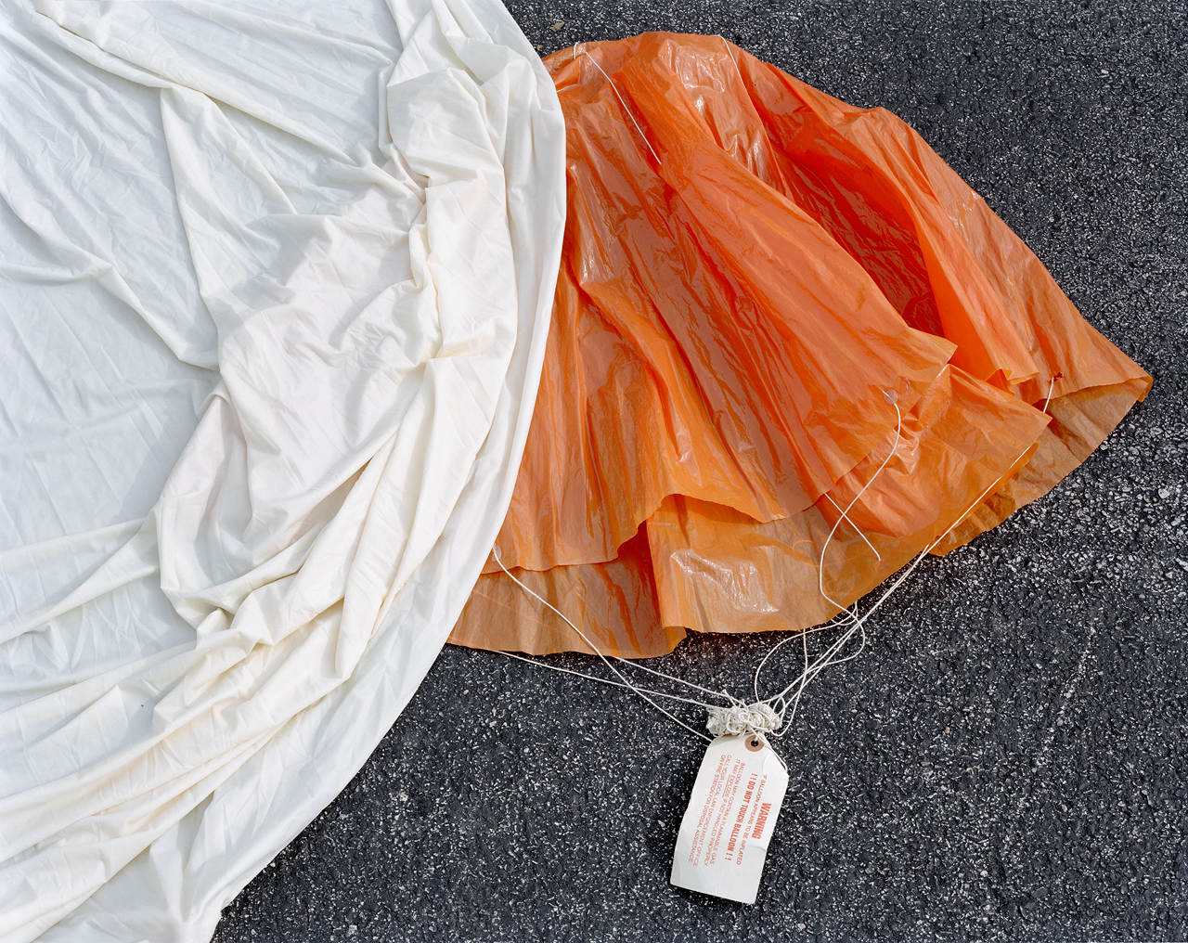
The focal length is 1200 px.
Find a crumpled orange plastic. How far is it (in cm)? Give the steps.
Position in the image: (768, 361)
Edge pixels: (535, 651), (936, 157)
Span in the image = sqrt((936 - 535)^2 + (651 - 157)^2) = 636 px
Physical span ≈ 52.7 cm
Depth = focal length * physical span / span in the image = 1200 * 52.7 / 636 = 99.4 cm
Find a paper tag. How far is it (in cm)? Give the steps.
Position in the image: (729, 819)
Edge pixels: (709, 893), (754, 734)
Span in the image = sqrt((754 - 709)^2 + (893 - 734)^2) = 165 px
Physical span ≈ 12.4 cm
Depth = focal length * physical span / span in the image = 1200 * 12.4 / 165 = 90.2 cm
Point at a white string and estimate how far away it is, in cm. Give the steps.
Position in the image: (879, 602)
Edge pixels: (772, 734), (1057, 374)
Span in the image = sqrt((1057 - 772)^2 + (734 - 374)^2) = 459 px
Physical span ≈ 37.1 cm
Depth = focal length * physical span / span in the image = 1200 * 37.1 / 459 = 97.0 cm
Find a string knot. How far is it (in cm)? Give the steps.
Position in the image: (742, 720)
Edge pixels: (705, 722), (779, 716)
Span in the image = sqrt((779 - 705)^2 + (722 - 716)^2) = 74 px
Physical span ≈ 5.7 cm
Depth = focal length * physical span / span in the image = 1200 * 5.7 / 74 = 92.4 cm
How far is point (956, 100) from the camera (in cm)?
127.8
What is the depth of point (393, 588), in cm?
93.4
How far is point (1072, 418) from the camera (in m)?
1.02
